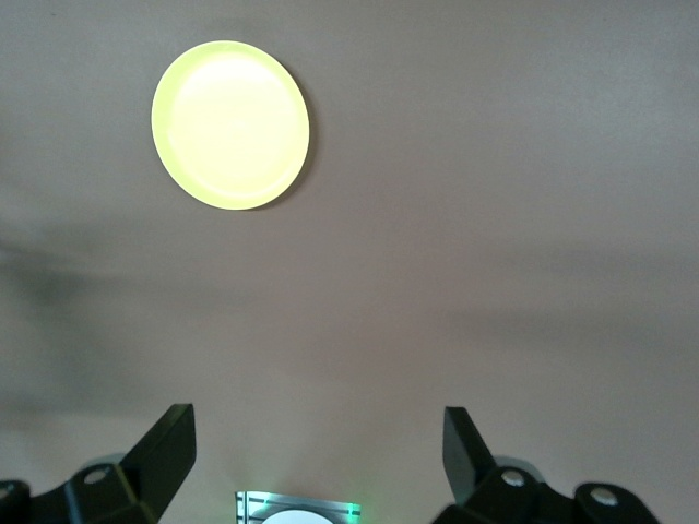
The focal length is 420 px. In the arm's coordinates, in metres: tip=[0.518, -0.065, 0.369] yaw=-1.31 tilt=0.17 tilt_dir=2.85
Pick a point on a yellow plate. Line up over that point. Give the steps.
Yellow plate: pixel (232, 124)
Where the gripper would land: (367, 233)
Gap right in the image ≈ -0.159 m
Gap up in the image ≈ 0.130 m
Image right, in the arm's axes = (cos(yaw), sin(yaw)) = (cos(-1.31), sin(-1.31)) = (0.258, -0.966)
Image up, in the arm's axes = (-sin(yaw), cos(yaw)) = (0.966, 0.258)
Move = gap right × image right + gap up × image up = -0.159 × (0.258, -0.966) + 0.130 × (0.966, 0.258) = (0.085, 0.187) m
Goal = tip + move = (0.518, -0.065) + (0.085, 0.187) = (0.603, 0.122) m
Length of the move = √(0.085² + 0.187²) = 0.205 m
Already lined up (within 0.02 m)? 0.205 ≥ 0.02, so no
